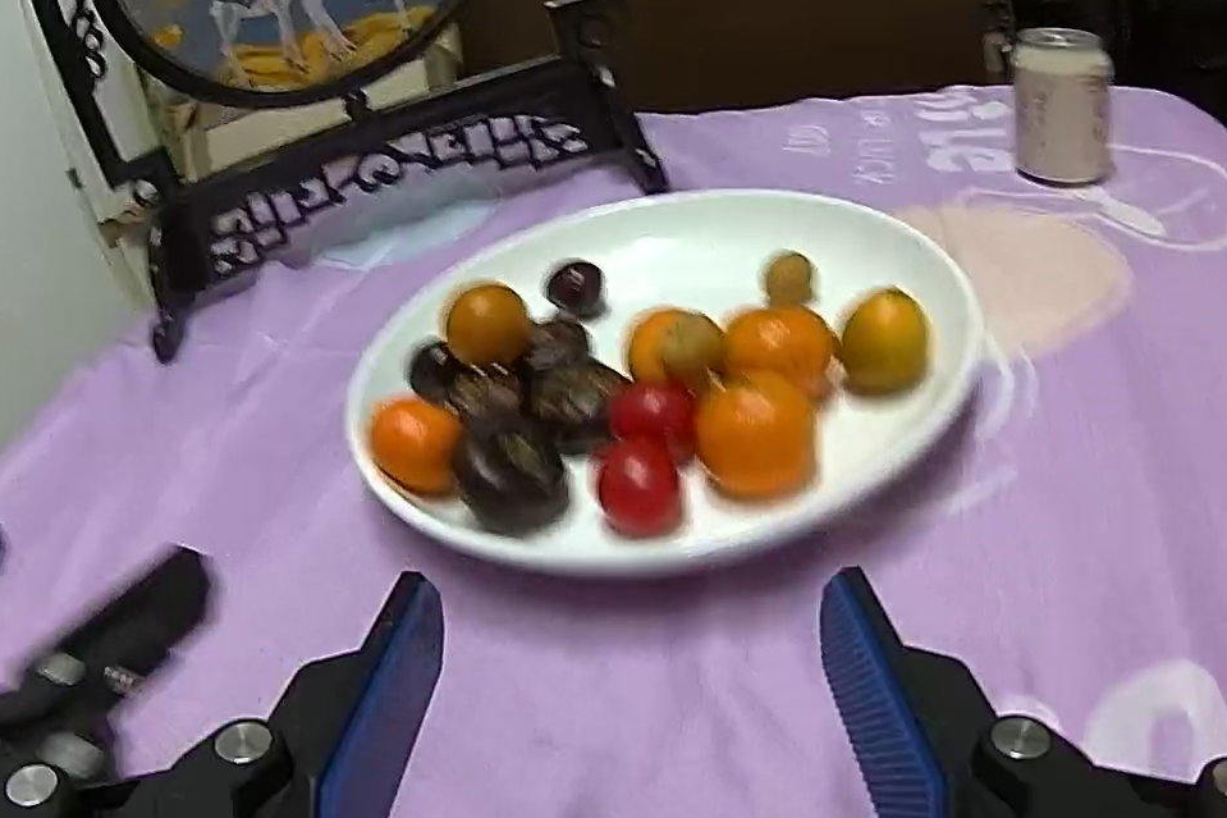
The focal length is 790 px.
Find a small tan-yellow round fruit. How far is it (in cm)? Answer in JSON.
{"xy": [886, 339], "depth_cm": 27.6}
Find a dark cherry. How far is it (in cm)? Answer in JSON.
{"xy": [508, 466], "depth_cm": 25.8}
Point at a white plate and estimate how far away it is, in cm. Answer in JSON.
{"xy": [686, 246], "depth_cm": 41.1}
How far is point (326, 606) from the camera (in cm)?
26.7
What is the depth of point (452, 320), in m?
0.316
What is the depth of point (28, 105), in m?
1.048
